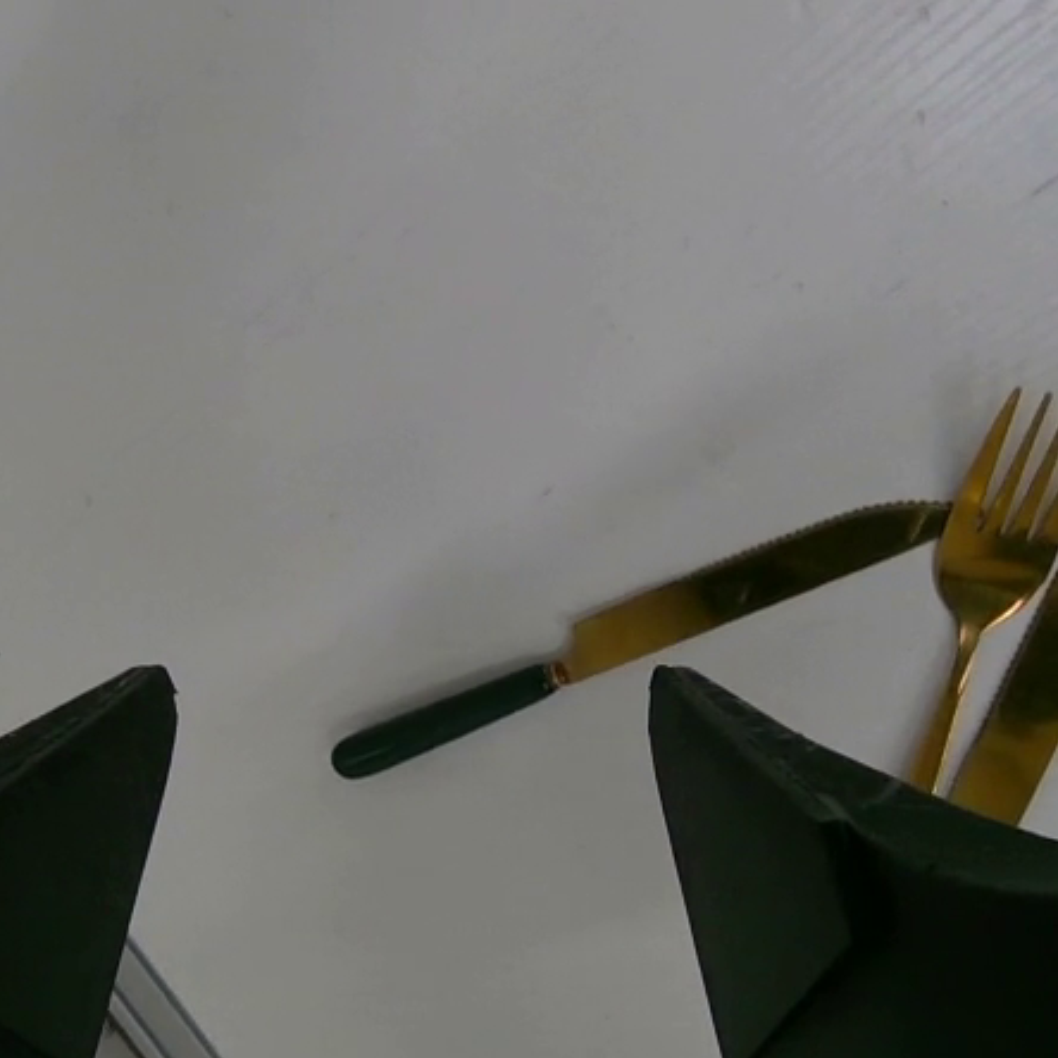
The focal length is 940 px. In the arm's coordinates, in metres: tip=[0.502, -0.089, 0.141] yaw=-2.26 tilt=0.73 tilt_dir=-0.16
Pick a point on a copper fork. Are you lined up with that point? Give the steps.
Copper fork: pixel (997, 549)
Going straight down, the gripper lands at: (596, 536)
Error right in the image ≈ 0.094 m
Error up in the image ≈ 0.005 m
Image right, in the arm's axes = (cos(yaw), sin(yaw)) = (cos(-2.26), sin(-2.26)) = (-0.636, -0.772)
Image up, in the arm's axes = (-sin(yaw), cos(yaw)) = (0.772, -0.636)
Move = error right × image right + error up × image up = 0.094 × (-0.636, -0.772) + 0.005 × (0.772, -0.636) = (-0.056, -0.076) m
New position = tip + move = (0.502, -0.089) + (-0.056, -0.076) = (0.446, -0.165) m
Distance to move = √((-0.056)² + (-0.076)²) = 0.094 m
Lined up (within 0.02 m)? 0.094 ≥ 0.02, so no
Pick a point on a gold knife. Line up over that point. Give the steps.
Gold knife: pixel (1002, 768)
Going straight down, the gripper lands at: (596, 536)
Error right in the image ≈ 0.103 m
Error up in the image ≈ -0.050 m
Image right, in the arm's axes = (cos(yaw), sin(yaw)) = (cos(-2.26), sin(-2.26)) = (-0.636, -0.772)
Image up, in the arm's axes = (-sin(yaw), cos(yaw)) = (0.772, -0.636)
Move = error right × image right + error up × image up = 0.103 × (-0.636, -0.772) + (-0.050) × (0.772, -0.636) = (-0.104, -0.048) m
New position = tip + move = (0.502, -0.089) + (-0.104, -0.048) = (0.398, -0.137) m
Distance to move = √((-0.104)² + (-0.048)²) = 0.115 m
Lined up before the move (within 0.02 m)? 0.115 ≥ 0.02, so no
